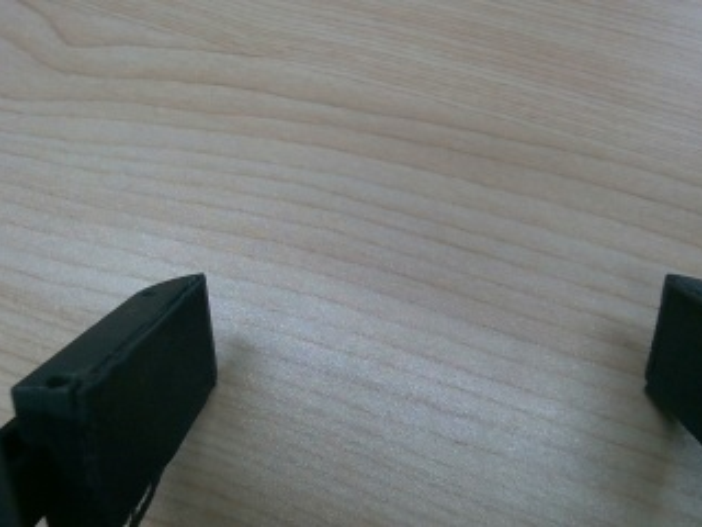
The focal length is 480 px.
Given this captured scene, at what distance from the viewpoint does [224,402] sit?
100 mm

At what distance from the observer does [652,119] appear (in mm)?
125

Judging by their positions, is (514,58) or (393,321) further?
(514,58)

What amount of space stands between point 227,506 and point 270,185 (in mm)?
73

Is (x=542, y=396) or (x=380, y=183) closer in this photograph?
(x=542, y=396)

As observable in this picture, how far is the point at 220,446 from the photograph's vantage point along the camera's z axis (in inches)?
3.81

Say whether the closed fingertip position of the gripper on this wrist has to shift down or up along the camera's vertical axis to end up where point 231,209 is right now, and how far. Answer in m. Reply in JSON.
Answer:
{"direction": "up", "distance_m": 0.020}

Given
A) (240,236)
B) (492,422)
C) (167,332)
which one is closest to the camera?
(167,332)

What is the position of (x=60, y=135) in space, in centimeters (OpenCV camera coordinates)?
(-7.9, -3.5, 13.6)

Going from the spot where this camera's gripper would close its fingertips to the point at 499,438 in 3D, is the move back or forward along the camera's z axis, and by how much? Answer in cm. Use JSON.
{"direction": "back", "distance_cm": 1.8}

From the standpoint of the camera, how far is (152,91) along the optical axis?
142 mm

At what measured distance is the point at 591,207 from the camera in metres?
0.114

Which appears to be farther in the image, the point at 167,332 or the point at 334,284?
the point at 334,284

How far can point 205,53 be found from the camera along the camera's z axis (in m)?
0.147

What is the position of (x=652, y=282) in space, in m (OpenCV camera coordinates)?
(0.070, 0.004, 0.105)

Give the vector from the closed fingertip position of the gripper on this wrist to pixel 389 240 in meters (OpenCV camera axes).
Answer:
(-0.009, -0.012, 0.003)

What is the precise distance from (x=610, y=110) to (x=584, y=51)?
24 millimetres

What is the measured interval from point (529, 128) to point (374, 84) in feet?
0.150

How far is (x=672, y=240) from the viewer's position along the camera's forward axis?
109 millimetres

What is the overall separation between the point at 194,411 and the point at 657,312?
0.098 metres

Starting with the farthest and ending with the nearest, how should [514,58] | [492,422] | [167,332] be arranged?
[514,58]
[492,422]
[167,332]

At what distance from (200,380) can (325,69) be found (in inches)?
3.89

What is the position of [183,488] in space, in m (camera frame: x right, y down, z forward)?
(-0.032, 0.043, 0.094)

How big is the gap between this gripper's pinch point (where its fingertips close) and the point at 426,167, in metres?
0.033

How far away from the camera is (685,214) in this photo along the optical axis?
0.112 meters

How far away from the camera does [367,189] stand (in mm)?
121

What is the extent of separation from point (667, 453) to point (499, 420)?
3.4 centimetres
